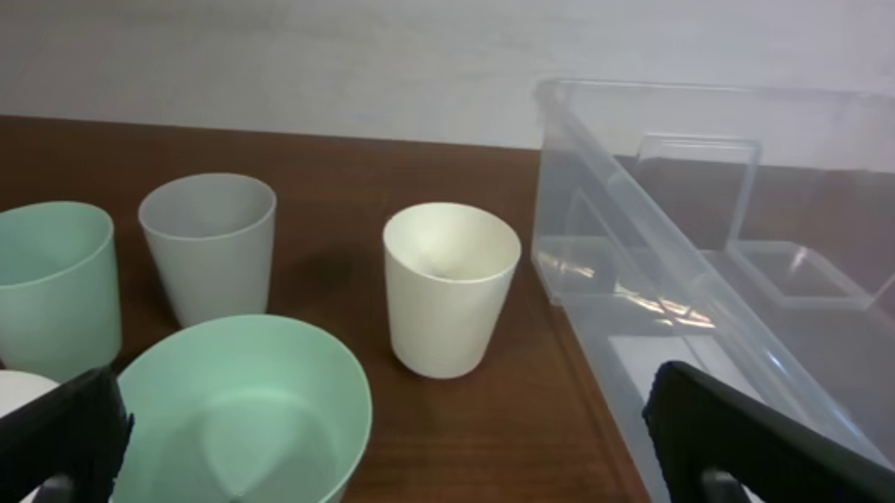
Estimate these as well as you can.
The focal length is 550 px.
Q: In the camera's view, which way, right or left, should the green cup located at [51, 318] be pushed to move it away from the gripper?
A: left
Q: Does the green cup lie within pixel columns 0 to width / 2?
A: yes
